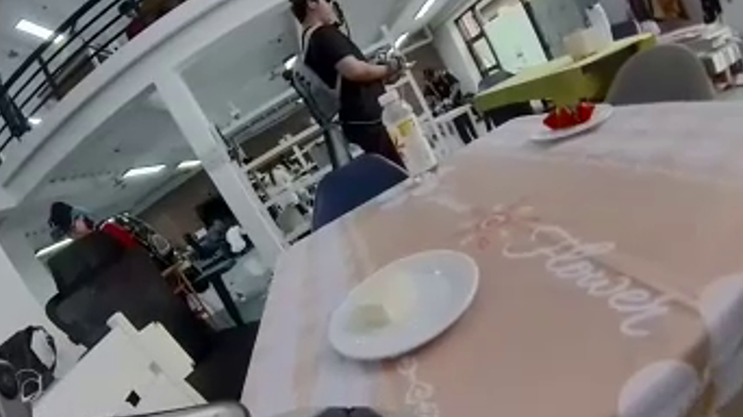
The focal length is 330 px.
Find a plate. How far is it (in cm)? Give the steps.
Position in the image: (437, 285)
Opposite edges: (332, 346), (473, 265)
Apparent span = √((473 − 332)² + (346 − 265)²) = 163 px
Real span ≈ 14.8 cm
Distance from the camera = focal length × real span / apparent span = 330 × 14.8 / 163 = 30.0 cm
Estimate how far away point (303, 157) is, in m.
3.314
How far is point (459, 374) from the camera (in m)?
0.197
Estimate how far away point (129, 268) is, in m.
1.216
